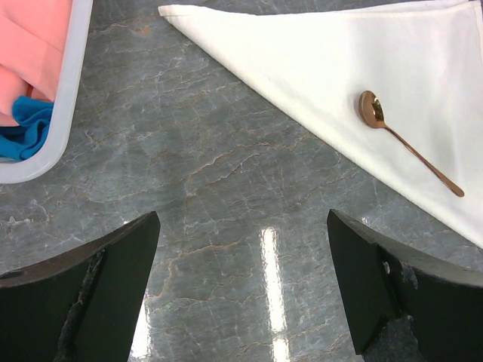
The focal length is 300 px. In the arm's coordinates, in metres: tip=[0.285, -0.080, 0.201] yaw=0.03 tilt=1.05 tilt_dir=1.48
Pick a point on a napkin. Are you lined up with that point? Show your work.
Napkin: pixel (413, 53)
Spot straight below the gripper: (208, 225)
Error right in the image ≈ 0.289 m
Error up in the image ≈ 0.245 m
Image right, in the arm's axes = (cos(yaw), sin(yaw)) = (cos(0.03), sin(0.03)) = (1.000, 0.030)
Image up, in the arm's axes = (-sin(yaw), cos(yaw)) = (-0.030, 1.000)
Move = error right × image right + error up × image up = 0.289 × (1.000, 0.030) + 0.245 × (-0.030, 1.000) = (0.282, 0.254) m
New position = tip + move = (0.285, -0.080) + (0.282, 0.254) = (0.567, 0.174) m
Length of the move = √(0.282² + 0.254²) = 0.380 m
Lined up (within 0.02 m)? 0.380 ≥ 0.02, so no
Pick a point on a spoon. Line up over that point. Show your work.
Spoon: pixel (371, 113)
Spot straight below the gripper: (208, 225)
Error right in the image ≈ 0.202 m
Error up in the image ≈ 0.140 m
Image right, in the arm's axes = (cos(yaw), sin(yaw)) = (cos(0.03), sin(0.03)) = (1.000, 0.030)
Image up, in the arm's axes = (-sin(yaw), cos(yaw)) = (-0.030, 1.000)
Move = error right × image right + error up × image up = 0.202 × (1.000, 0.030) + 0.140 × (-0.030, 1.000) = (0.198, 0.146) m
New position = tip + move = (0.285, -0.080) + (0.198, 0.146) = (0.483, 0.066) m
Length of the move = √(0.198² + 0.146²) = 0.246 m
Lined up to begin with (within 0.02 m)? 0.246 ≥ 0.02, so no
